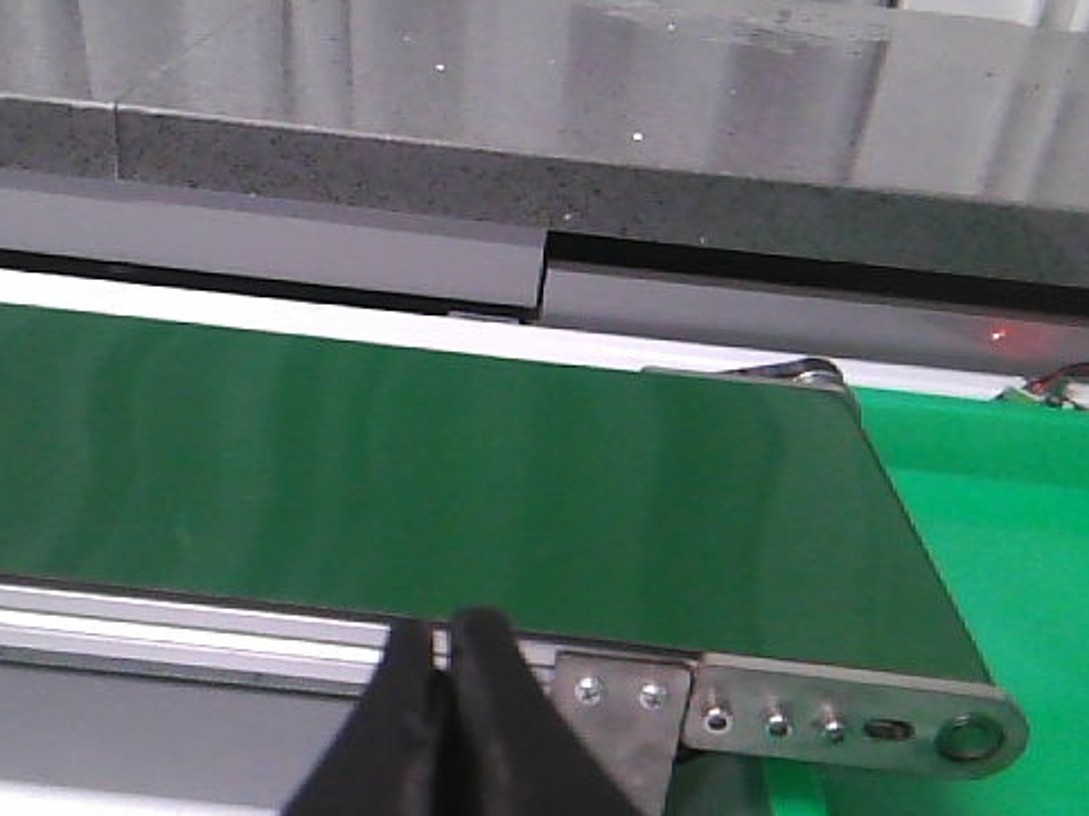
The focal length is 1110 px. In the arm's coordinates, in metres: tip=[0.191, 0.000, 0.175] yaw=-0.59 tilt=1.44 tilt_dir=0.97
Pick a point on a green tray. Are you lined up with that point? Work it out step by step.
Green tray: pixel (1056, 562)
Spot straight below the gripper: below the image
Error right in the image ≈ 0.247 m
Error up in the image ≈ 0.274 m
Image right, in the arm's axes = (cos(yaw), sin(yaw)) = (cos(-0.59), sin(-0.59)) = (0.831, -0.556)
Image up, in the arm's axes = (-sin(yaw), cos(yaw)) = (0.556, 0.831)
Move = error right * image right + error up * image up = 0.247 * (0.831, -0.556) + 0.274 * (0.556, 0.831) = (0.358, 0.090) m
New position = tip + move = (0.191, 0.000) + (0.358, 0.090) = (0.549, 0.090) m
Distance to move = sqrt(0.358^2 + 0.090^2) = 0.369 m
Lined up (within 0.02 m)? 0.369 >= 0.02, so no
